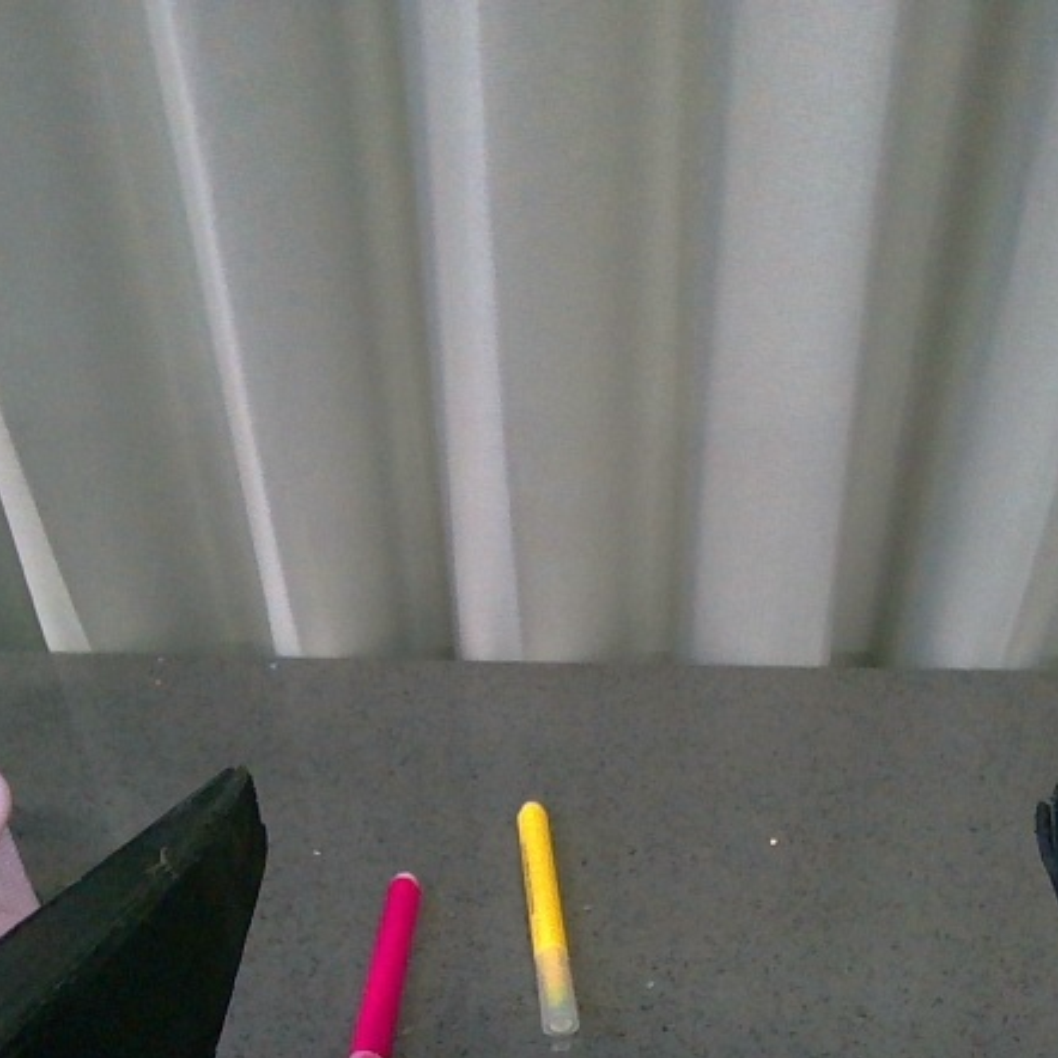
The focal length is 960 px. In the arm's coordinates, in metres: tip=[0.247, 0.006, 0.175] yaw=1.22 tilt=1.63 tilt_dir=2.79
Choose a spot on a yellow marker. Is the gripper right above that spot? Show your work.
Yellow marker: pixel (546, 922)
Spot straight below the gripper: below the image
Error right in the image ≈ -0.022 m
Error up in the image ≈ 0.241 m
Image right, in the arm's axes = (cos(yaw), sin(yaw)) = (cos(1.22), sin(1.22)) = (0.344, 0.939)
Image up, in the arm's axes = (-sin(yaw), cos(yaw)) = (-0.939, 0.344)
Move = error right * image right + error up * image up = -0.022 * (0.344, 0.939) + 0.241 * (-0.939, 0.344) = (-0.234, 0.062) m
Target = tip + move = (0.247, 0.006) + (-0.234, 0.062) = (0.013, 0.068) m
Length of the move = sqrt((-0.234)^2 + 0.062^2) = 0.242 m
Lined up (within 0.02 m)? 0.242 >= 0.02, so no
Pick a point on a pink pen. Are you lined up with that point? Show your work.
Pink pen: pixel (393, 951)
Spot straight below the gripper: below the image
Error right in the image ≈ -0.091 m
Error up in the image ≈ 0.229 m
Image right, in the arm's axes = (cos(yaw), sin(yaw)) = (cos(1.22), sin(1.22)) = (0.344, 0.939)
Image up, in the arm's axes = (-sin(yaw), cos(yaw)) = (-0.939, 0.344)
Move = error right * image right + error up * image up = -0.091 * (0.344, 0.939) + 0.229 * (-0.939, 0.344) = (-0.246, -0.007) m
Target = tip + move = (0.247, 0.006) + (-0.246, -0.007) = (0.001, -0.001) m
Length of the move = sqrt((-0.246)^2 + (-0.007)^2) = 0.246 m
Lined up (within 0.02 m)? 0.246 >= 0.02, so no
